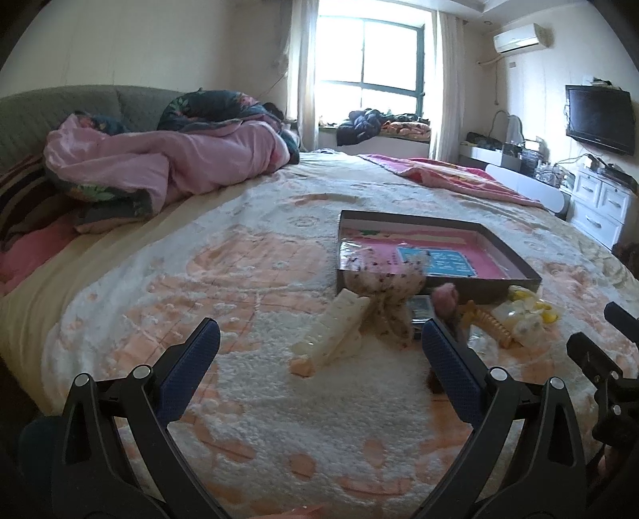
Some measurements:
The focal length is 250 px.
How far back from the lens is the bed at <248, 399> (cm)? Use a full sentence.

The distance between the lens and the bed at <248, 399> is 15.6cm.

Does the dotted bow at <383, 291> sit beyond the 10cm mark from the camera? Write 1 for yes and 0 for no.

1

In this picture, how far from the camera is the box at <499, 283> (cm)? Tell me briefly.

The depth at the box at <499, 283> is 24.4cm.

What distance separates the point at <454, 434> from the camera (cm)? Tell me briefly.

The point at <454, 434> sits 12.4cm from the camera.

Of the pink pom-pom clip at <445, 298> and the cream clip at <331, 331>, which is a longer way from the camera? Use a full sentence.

Of the pink pom-pom clip at <445, 298> and the cream clip at <331, 331>, the one farther from the camera is the pink pom-pom clip.

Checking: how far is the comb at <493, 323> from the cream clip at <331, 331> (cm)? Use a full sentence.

The direct distance between the comb at <493, 323> and the cream clip at <331, 331> works out to 18.1cm.

